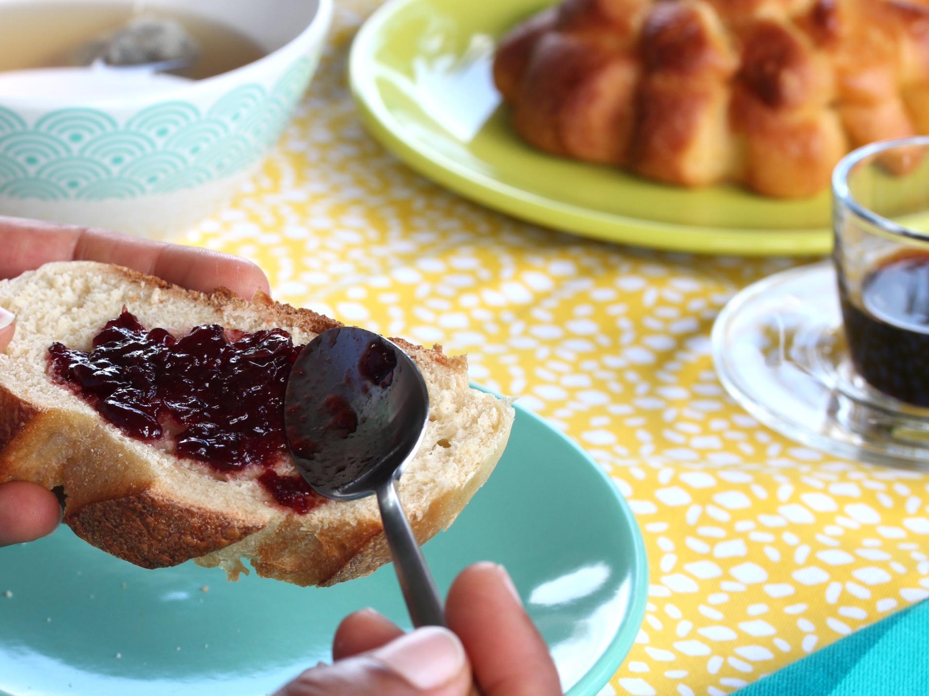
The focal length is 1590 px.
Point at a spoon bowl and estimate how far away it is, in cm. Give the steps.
Pixel: (354, 412)
Edges: (346, 498), (361, 330)
Size in the image = √((361 − 346)² + (498 − 330)²) = 169 px
True size ≈ 3.7 cm
Distance = focal length × true size ÷ size in the image = 1590 × 3.7 ÷ 169 = 34.8 cm
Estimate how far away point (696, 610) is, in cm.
36.7
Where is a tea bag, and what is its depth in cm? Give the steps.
Pixel: (142, 44)
Edges: (75, 51), (196, 41)
Size in the image = √((196 − 75)² + (51 − 41)²) = 121 px
True size ≈ 3.7 cm
Distance = focal length × true size ÷ size in the image = 1590 × 3.7 ÷ 121 = 48.6 cm
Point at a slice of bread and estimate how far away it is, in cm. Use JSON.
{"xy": [189, 491], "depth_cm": 34.5}
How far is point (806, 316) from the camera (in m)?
0.46
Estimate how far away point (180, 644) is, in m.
0.35
